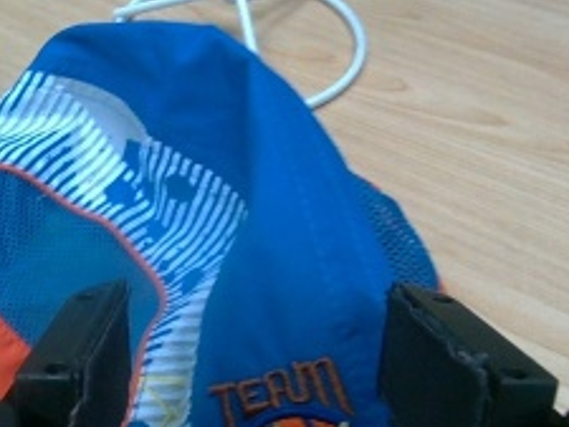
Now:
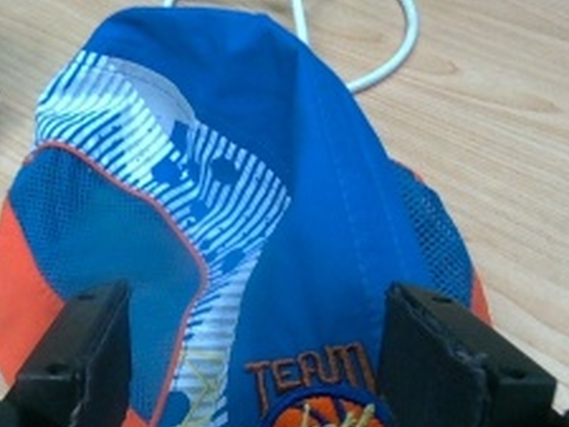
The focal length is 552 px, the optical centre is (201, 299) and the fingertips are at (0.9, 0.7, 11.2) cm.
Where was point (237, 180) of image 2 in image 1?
[194, 197]
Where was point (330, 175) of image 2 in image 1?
[289, 186]
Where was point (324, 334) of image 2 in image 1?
[291, 351]
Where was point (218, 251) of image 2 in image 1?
[177, 271]
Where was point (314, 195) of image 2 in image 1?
[274, 208]
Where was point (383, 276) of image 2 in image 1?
[349, 286]
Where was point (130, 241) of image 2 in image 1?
[83, 265]
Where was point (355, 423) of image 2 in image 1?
out of view
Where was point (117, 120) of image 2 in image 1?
[67, 140]
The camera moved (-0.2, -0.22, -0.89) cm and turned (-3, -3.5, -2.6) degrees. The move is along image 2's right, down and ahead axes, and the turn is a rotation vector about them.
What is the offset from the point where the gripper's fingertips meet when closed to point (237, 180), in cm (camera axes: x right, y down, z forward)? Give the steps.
In image 1: (194, 197)
Lens distortion: small
Corrected for the turn = (194, 197) rotated by (3, 3.5, 2.6) degrees = (233, 167)
Parallax in y = 167 - 180 = -13 px
Pixels from centre = 167 - 299 = -132 px
Depth = (focal length * move down - pixels from centre * move ahead) / parallax = (552 * (-0.22) - (-132) * (-0.89)) / (-13) = (-121.44 - 117.48) / (-13) = -238.92 / (-13) = 18.4 cm
Right of the camera = (x - centre x) * depth / focal length = (237 - 201) * 18.4 / 552 = 1.2 cm
Down from the camera = (y - centre y) * depth / focal length = (180 - 299) * 18.4 / 552 = -4.0 cm
From the fingertips = (right, down, depth) - fingertips = (1.2, -4.0, 18.4) - (0.9, 0.7, 11.2) = (0.3, -4.7, 7.2) cm
Would closing now pinch that exact spot? no
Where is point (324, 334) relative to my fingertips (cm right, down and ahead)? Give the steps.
In image 1: (291, 351)
Lens distortion: small
Corrected for the turn = (291, 351) rotated by (3, 3.5, 2.6) degrees = (324, 327)
Parallax in y = 327 - 334 = -7 px, too small to triangulate
Depth by eye ≈ 12.9 cm
Right of the camera = (x - centre x) * depth / focal length = (324 - 201) * 12.9 / 552 = 2.9 cm
Down from the camera = (y - centre y) * depth / focal length = (334 - 299) * 12.9 / 552 = 0.8 cm
From the fingertips = (right, down, depth) - fingertips = (2.9, 0.8, 12.9) - (0.9, 0.7, 11.2) = (2.0, 0.1, 1.7) cm
Would closing now pinch that exact spot? no
